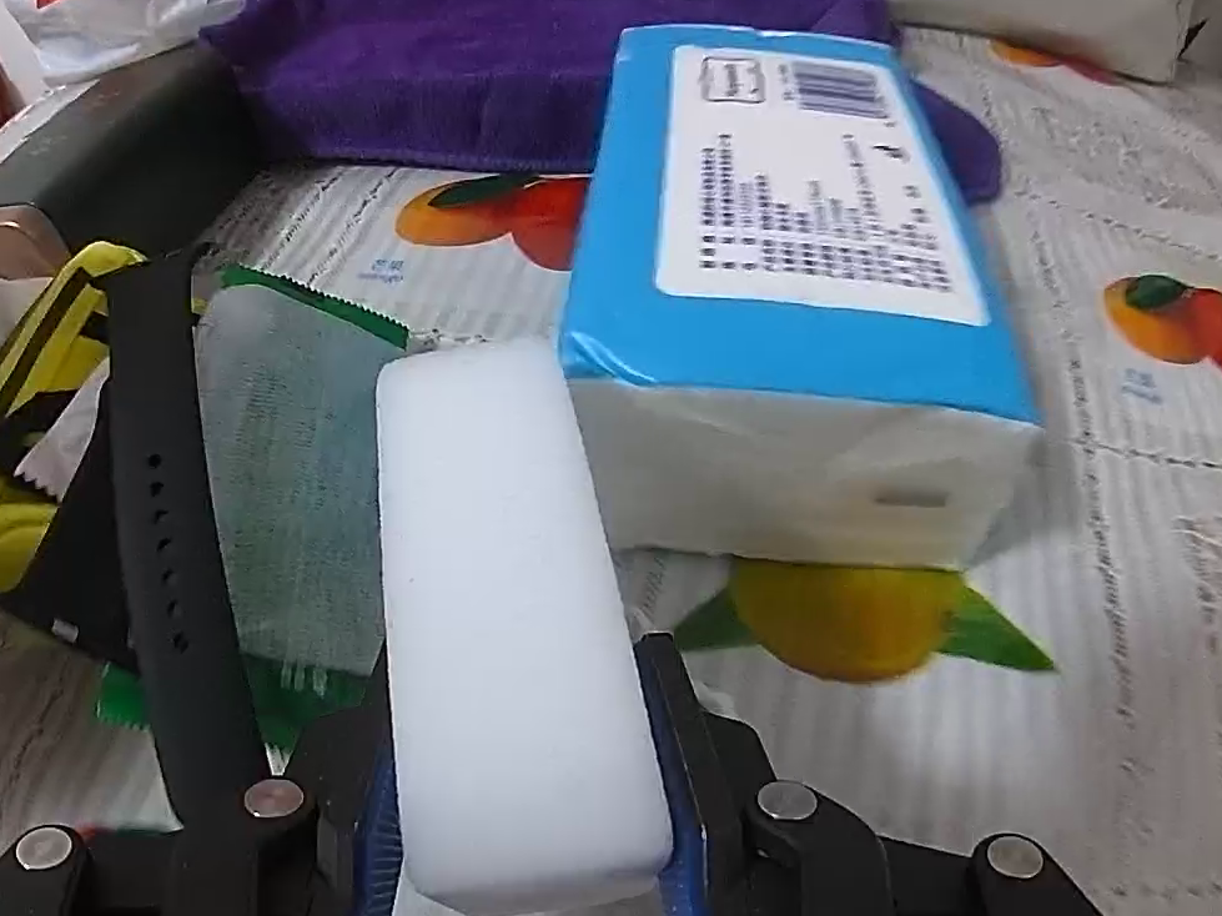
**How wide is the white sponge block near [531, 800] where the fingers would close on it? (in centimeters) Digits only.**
3.0

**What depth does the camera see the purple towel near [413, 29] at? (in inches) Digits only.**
15.2

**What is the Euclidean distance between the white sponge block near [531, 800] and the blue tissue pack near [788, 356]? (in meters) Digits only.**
0.083

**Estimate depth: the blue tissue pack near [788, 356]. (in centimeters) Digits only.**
12.4

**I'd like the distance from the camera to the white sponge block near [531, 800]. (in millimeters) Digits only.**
80

